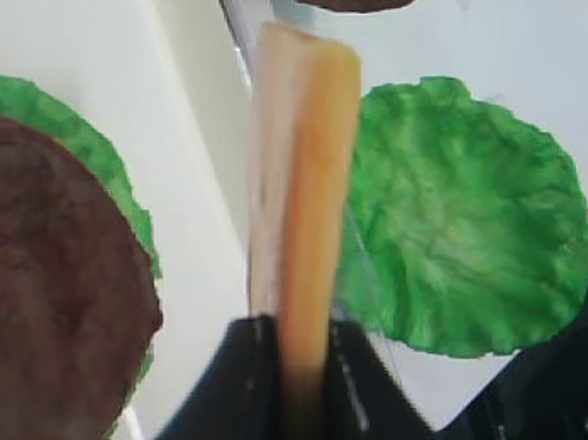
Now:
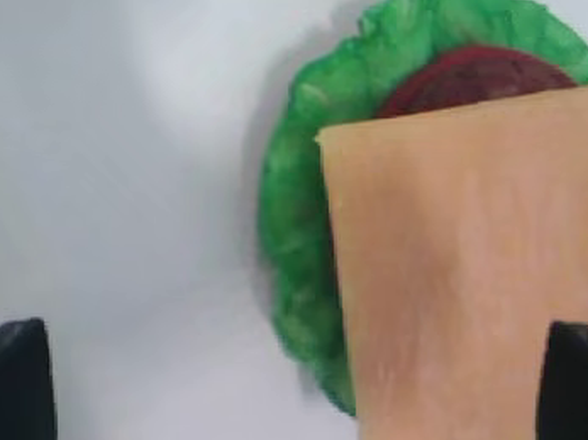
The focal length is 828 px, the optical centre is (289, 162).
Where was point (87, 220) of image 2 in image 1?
out of view
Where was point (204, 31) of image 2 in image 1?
out of view
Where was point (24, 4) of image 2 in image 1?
out of view
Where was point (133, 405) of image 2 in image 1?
out of view
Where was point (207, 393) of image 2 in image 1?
out of view
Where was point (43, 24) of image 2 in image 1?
out of view
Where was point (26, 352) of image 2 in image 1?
on the gripper
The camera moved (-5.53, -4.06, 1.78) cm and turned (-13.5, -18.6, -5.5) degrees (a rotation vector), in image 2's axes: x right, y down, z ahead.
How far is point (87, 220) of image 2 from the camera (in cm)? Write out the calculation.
In image 1: out of view, so can't triangulate
Depth ≈ 19.6 cm
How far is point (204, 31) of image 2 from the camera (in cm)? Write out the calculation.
In image 1: out of view, so can't triangulate
Depth ≈ 20.1 cm
